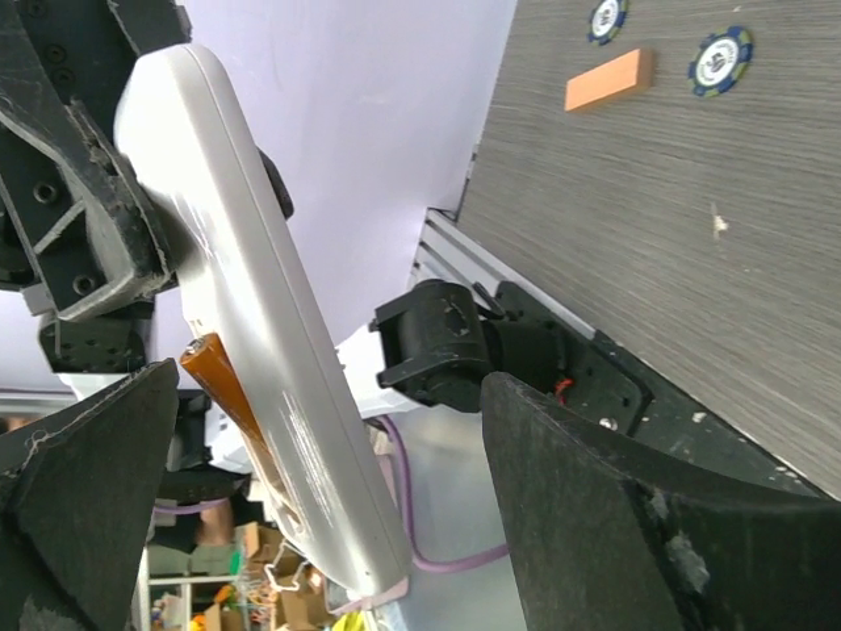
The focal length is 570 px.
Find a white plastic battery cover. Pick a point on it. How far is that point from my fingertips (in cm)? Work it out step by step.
Where the fingertips would meet: at (326, 381), depth ≈ 14.9 cm
White plastic battery cover: at (181, 132), depth ≈ 10.7 cm
Ahead = object depth − fingertip depth = 10.7 − 14.9 = -4.2 cm
Right of the fingertips ≈ -2.7 cm
Down from the fingertips ≈ -5.2 cm
Straight-line distance = √(ahead² + right² + down²) = √((-4.2)² + (-2.7)² + (-5.2)²) = 7.2 cm
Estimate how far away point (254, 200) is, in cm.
11.2
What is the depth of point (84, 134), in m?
0.132
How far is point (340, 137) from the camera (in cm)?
66.1
